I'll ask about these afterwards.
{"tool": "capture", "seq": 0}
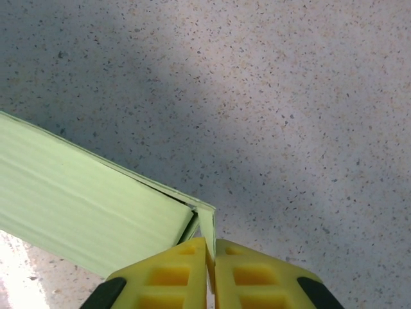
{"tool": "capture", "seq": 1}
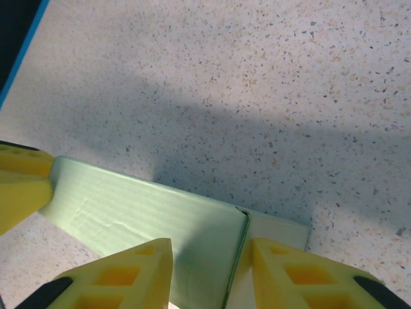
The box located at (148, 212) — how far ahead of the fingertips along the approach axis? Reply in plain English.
20 mm more.
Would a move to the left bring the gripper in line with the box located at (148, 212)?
yep
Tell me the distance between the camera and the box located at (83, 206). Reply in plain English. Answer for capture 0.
The camera is 104 mm from the box located at (83, 206).
